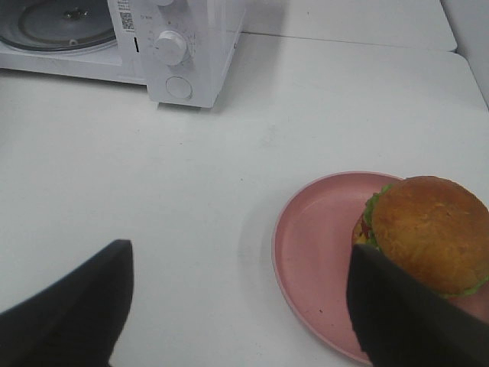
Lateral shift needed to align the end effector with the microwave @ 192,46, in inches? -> 2.2 in left.
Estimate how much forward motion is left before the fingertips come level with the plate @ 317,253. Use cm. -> 23.4 cm.
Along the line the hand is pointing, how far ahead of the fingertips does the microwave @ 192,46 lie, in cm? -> 38.1 cm.
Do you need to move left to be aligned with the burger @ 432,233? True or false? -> False.
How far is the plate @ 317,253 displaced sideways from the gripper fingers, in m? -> 0.079 m right.
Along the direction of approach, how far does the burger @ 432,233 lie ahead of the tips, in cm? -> 16.8 cm.
